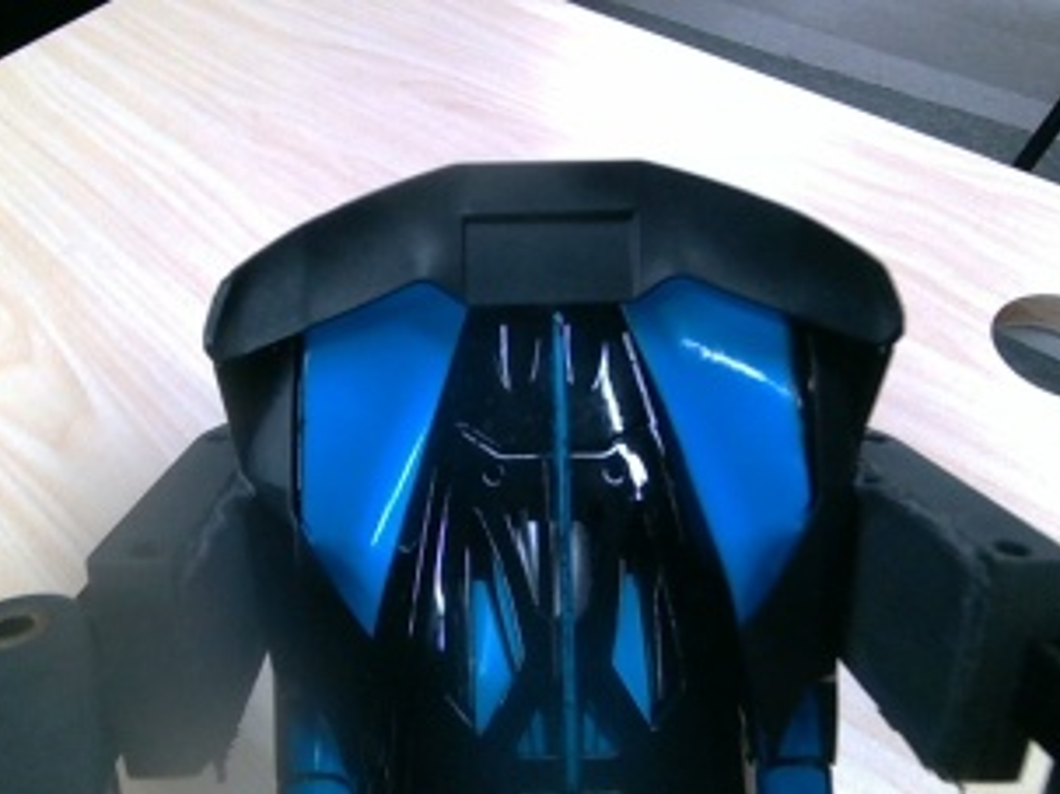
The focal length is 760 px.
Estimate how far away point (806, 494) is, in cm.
7.3
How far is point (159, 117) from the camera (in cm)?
40.9
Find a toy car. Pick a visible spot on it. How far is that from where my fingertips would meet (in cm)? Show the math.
Where the fingertips would meet: at (527, 463), depth ≈ 11.2 cm
Toy car: at (550, 264), depth ≈ 7.0 cm
Ahead = object depth - fingertip depth = 7.0 - 11.2 = -4.2 cm
Right of the fingertips ≈ -0.1 cm
Down from the fingertips ≈ -2.1 cm
Total distance = sqrt(ahead^2 + right^2 + down^2) = sqrt((-4.2)^2 + (-0.1)^2 + (-2.1)^2) = 4.7 cm
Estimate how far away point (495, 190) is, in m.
0.071
